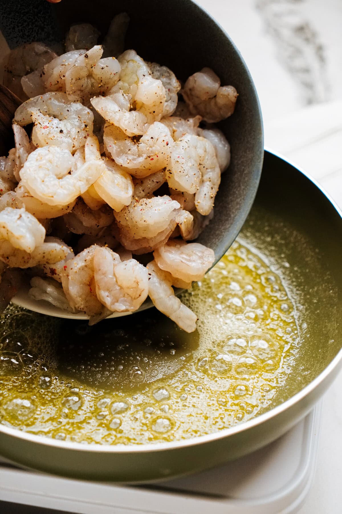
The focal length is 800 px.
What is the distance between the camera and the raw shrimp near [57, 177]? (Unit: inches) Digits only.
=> 21.1
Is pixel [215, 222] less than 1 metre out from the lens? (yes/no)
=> yes
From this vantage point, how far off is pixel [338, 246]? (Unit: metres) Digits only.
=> 0.653
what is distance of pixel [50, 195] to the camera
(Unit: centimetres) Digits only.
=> 52.3
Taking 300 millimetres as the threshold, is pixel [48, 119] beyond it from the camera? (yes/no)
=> yes
